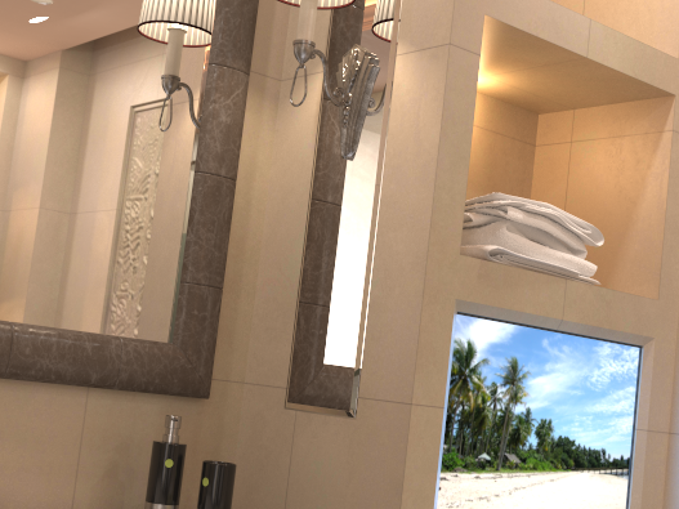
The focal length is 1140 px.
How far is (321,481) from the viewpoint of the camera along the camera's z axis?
211 centimetres

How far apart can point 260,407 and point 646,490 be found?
0.82m

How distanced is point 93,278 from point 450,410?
0.70 m

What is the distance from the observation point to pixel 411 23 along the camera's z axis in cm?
213

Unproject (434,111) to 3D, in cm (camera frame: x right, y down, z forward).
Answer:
(17, -25, 204)

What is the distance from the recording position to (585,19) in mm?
2288

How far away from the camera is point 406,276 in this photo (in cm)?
203

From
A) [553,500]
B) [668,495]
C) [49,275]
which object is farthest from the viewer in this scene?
[668,495]

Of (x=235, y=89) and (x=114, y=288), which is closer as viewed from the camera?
(x=114, y=288)

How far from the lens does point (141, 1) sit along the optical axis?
2.17 metres

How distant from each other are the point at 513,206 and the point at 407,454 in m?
0.53

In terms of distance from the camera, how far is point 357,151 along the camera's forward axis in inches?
85.8

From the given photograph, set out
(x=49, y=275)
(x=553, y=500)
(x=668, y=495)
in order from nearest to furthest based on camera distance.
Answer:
(x=49, y=275) < (x=553, y=500) < (x=668, y=495)

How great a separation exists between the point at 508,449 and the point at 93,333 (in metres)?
0.80

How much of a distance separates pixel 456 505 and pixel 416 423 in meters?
0.20

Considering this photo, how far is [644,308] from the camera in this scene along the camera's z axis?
2401 mm

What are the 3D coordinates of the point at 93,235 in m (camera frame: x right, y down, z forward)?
(-0.46, -0.04, 2.10)

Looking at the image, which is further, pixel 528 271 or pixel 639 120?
pixel 639 120

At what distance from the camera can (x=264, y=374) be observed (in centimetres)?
229

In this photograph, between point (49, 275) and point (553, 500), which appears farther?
point (553, 500)

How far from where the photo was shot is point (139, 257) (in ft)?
7.11

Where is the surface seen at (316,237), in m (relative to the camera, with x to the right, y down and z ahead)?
(-0.05, -0.03, 2.23)

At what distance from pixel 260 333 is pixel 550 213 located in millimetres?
625
